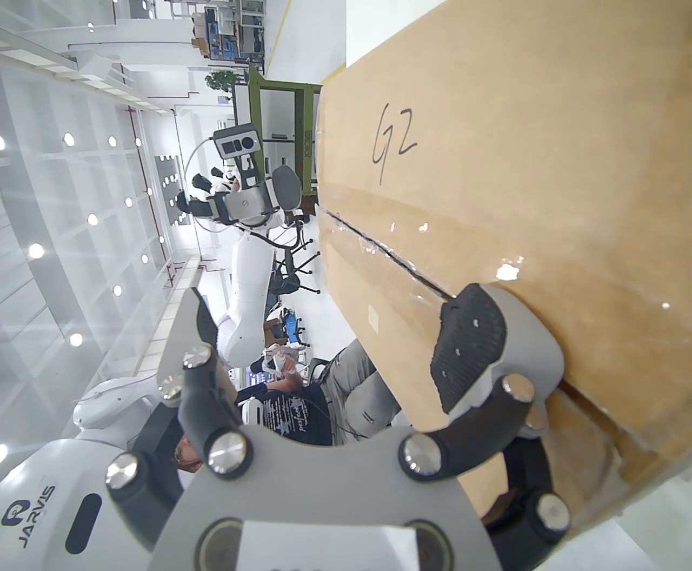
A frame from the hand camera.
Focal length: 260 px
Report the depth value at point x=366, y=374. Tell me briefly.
Looks like 1041 mm.

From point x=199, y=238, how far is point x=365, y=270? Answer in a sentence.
I'd say 6568 mm.

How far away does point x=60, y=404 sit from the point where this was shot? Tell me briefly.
Close to 3347 mm.

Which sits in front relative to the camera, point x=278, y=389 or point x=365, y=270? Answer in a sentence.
It looks like point x=365, y=270 is nearer.

